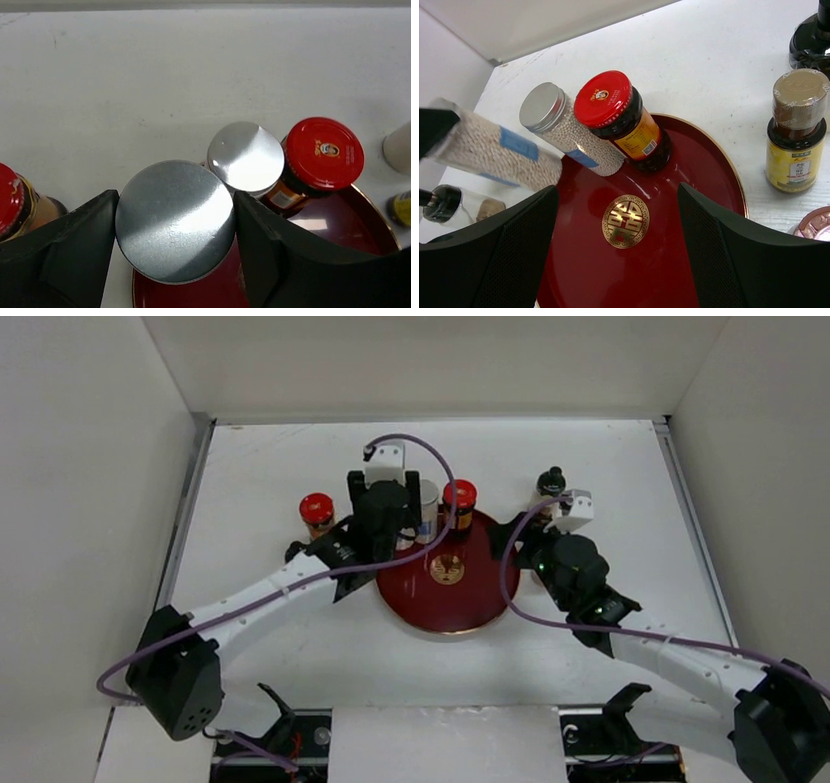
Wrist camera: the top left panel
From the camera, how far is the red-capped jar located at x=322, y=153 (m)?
Approximately 0.250 meters
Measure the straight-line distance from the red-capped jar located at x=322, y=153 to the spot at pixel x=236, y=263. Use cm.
Approximately 16.4 centimeters
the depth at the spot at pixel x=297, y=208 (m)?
Approximately 0.322 meters
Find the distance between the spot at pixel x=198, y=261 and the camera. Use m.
Approximately 0.131 meters
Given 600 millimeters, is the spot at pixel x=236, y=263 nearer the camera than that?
Yep
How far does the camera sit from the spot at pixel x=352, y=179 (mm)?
Approximately 245 millimeters
